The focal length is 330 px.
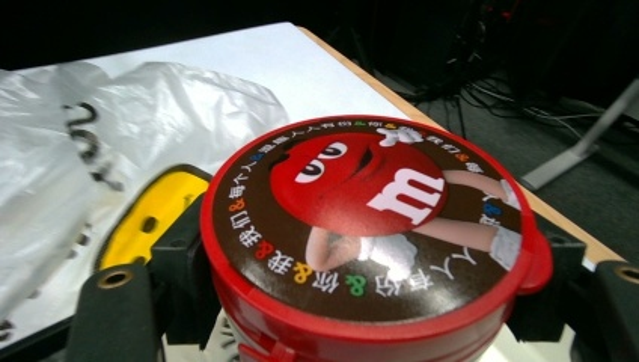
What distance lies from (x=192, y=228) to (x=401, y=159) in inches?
2.17

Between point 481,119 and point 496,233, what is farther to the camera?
point 481,119

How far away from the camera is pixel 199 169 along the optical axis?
240mm

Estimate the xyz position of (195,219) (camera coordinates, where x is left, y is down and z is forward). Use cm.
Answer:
(3.1, 1.0, 8.1)

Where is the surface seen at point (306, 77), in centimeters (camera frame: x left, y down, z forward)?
(1.7, -14.7, 46.8)

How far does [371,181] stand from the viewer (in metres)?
0.079

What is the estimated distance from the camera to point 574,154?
141.3 centimetres

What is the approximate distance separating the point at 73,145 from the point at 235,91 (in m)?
0.123

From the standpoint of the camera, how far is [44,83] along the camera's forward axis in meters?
0.274

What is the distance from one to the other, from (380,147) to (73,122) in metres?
0.207

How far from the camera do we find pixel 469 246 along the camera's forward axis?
0.063 meters

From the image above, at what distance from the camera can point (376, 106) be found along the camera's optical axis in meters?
0.435

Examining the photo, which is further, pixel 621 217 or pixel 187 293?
pixel 621 217

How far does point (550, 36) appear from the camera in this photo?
1.332 meters

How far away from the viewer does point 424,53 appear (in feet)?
4.960

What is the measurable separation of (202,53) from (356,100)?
9.59 inches

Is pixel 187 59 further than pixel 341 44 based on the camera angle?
No

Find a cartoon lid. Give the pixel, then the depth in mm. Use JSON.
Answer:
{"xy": [368, 219], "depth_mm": 68}
